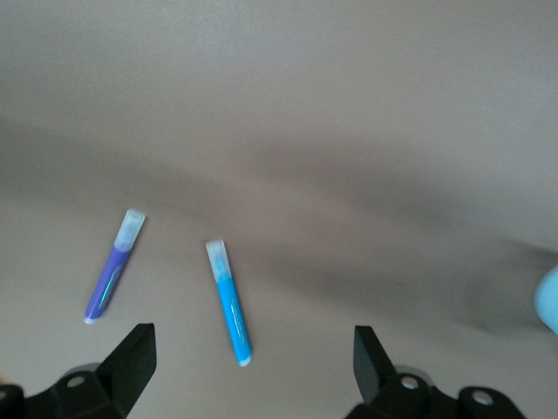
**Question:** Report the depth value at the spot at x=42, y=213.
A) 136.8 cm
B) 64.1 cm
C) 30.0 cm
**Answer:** C

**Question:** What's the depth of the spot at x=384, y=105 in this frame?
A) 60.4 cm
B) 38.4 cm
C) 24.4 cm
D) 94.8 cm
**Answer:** C

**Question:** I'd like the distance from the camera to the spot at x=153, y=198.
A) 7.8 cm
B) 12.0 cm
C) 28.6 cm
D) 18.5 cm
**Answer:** C

